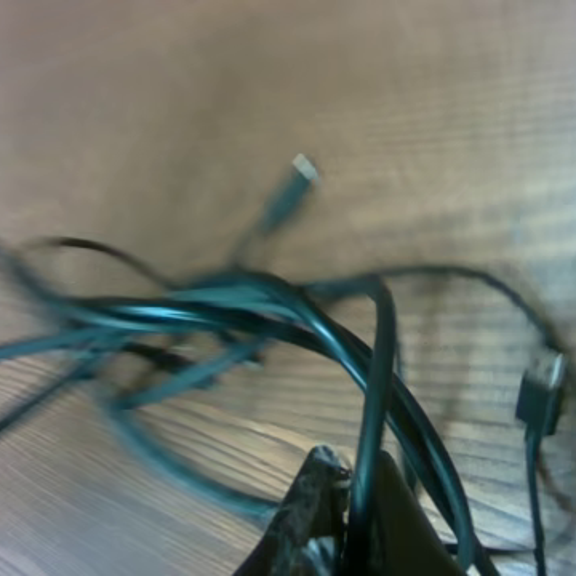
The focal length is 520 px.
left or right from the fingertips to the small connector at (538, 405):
right
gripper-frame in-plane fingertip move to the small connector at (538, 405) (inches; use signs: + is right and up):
[2.5, -1.8]
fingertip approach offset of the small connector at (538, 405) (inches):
3.2
